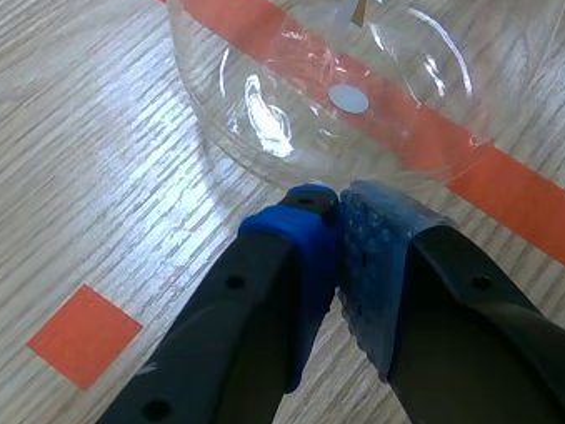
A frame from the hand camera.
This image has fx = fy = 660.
Q: Quick check: how far is the spot at x=544, y=154 from the spot at x=27, y=423, in centimetres?
A: Roughly 15.0 centimetres
Q: Need depth of the spot at x=152, y=65 from the camera. I need it in centimetres.
A: Roughly 20.1 centimetres
Q: What is the direct line distance between the spot at x=152, y=65 and the spot at x=205, y=361, in centimetres?
A: Roughly 13.0 centimetres
